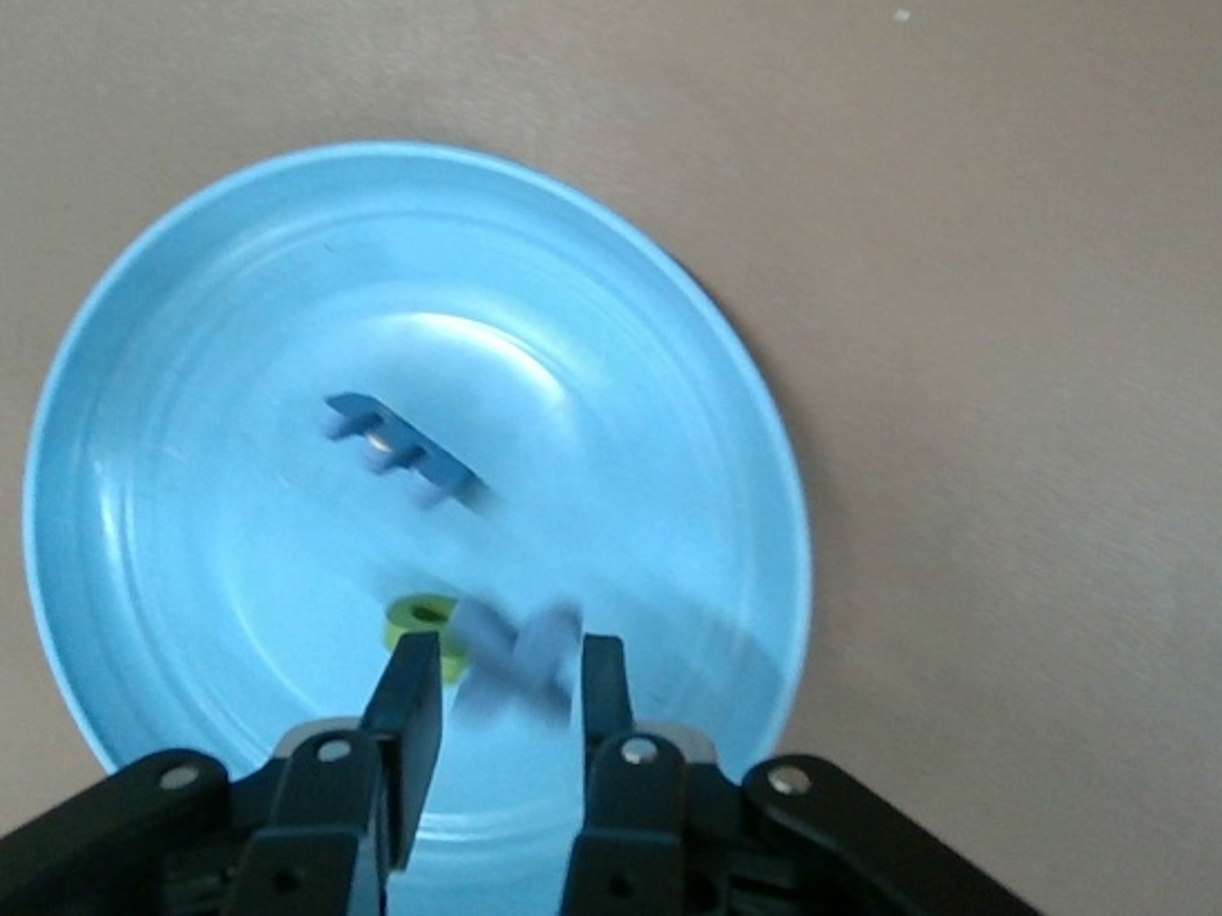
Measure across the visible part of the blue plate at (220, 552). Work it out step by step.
Real size ≈ 19.2 cm
Edge pixels: (30, 457), (792, 461)
Size in pixels = √((792 - 30)² + (461 - 457)²) = 762 px
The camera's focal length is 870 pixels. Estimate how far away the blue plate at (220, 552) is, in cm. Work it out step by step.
Distance from the camera = focal length · real size / size in pixels = 870 · 19.2 / 762 = 21.9 cm
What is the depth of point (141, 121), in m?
0.236
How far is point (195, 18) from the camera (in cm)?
23.0
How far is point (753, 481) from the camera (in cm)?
20.0
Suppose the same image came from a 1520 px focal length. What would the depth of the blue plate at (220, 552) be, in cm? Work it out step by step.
Distance from the camera = focal length · real size / size in pixels = 1520 · 19.2 / 762 = 38.3 cm
